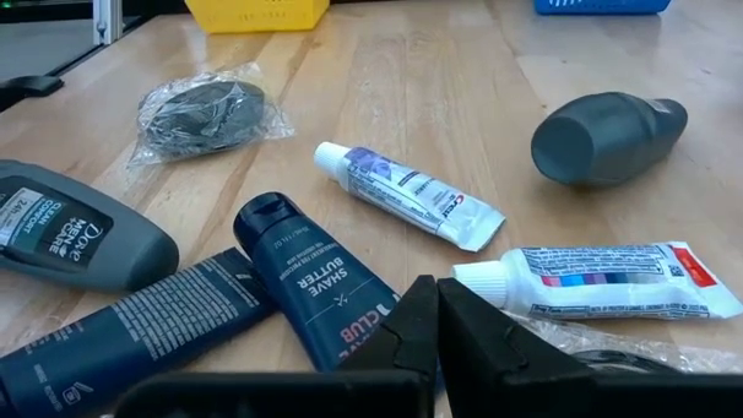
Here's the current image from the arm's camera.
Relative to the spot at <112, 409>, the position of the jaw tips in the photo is higher.
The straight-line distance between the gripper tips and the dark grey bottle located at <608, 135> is 12.1 centimeters.
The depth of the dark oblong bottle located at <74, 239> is 16.1 centimeters.
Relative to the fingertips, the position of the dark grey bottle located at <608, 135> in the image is higher.
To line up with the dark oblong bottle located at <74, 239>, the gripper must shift left.
